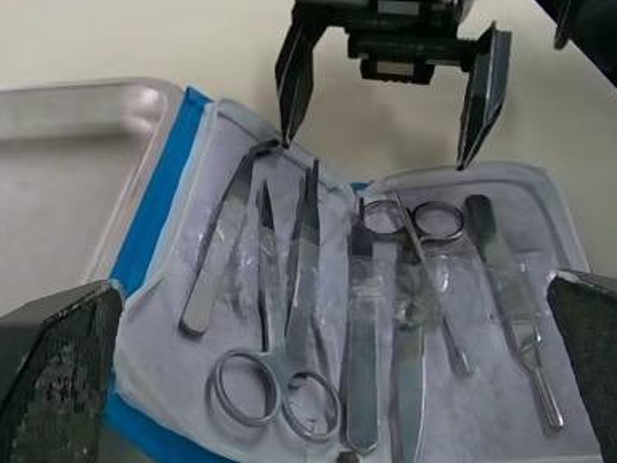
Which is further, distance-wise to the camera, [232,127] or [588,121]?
[588,121]

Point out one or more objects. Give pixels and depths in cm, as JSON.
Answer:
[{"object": "instruments", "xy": [355, 306], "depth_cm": 23.4}]

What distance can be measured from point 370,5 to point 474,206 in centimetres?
10.2

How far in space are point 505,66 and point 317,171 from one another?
0.318 feet

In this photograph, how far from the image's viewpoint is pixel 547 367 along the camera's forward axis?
0.22 meters

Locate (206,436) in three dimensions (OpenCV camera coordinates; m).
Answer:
(-0.029, 0.057, 0.175)

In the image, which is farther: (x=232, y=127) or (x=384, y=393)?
(x=232, y=127)

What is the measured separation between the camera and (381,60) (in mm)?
312

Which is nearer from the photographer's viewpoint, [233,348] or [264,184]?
[233,348]

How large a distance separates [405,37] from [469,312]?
0.451 feet

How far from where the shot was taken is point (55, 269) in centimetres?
27.5

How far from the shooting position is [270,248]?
24.4cm

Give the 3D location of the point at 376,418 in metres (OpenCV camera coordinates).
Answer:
(0.021, 0.059, 0.199)

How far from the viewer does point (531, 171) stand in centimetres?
29.7

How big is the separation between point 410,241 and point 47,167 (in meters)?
0.21

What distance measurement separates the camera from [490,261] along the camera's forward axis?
0.834ft

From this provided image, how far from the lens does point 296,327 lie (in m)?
0.22

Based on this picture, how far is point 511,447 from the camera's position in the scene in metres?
0.20
